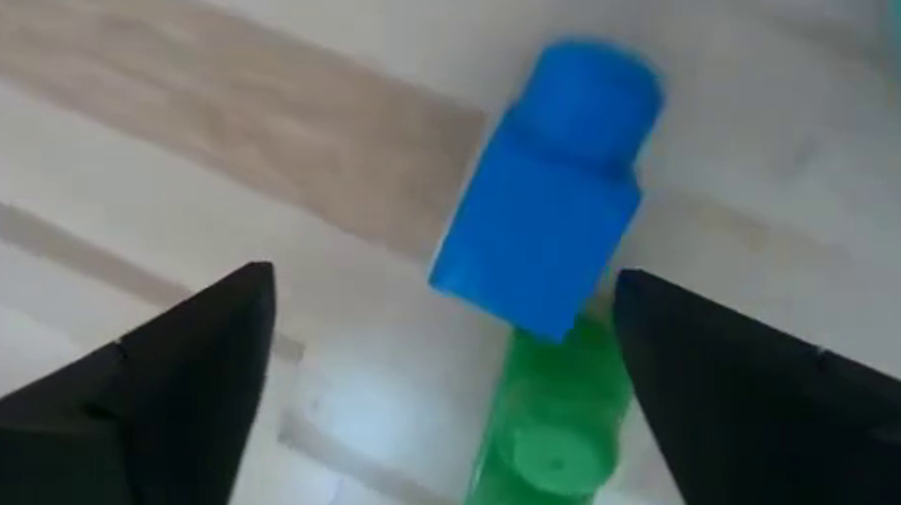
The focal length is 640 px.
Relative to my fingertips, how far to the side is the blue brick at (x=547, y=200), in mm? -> right 21 mm
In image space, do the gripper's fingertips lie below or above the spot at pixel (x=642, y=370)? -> above
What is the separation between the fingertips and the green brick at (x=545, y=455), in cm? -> approximately 5.8 cm
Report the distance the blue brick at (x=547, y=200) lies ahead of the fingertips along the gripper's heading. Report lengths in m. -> approximately 0.021 m
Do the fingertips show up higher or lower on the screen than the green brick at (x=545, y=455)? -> higher
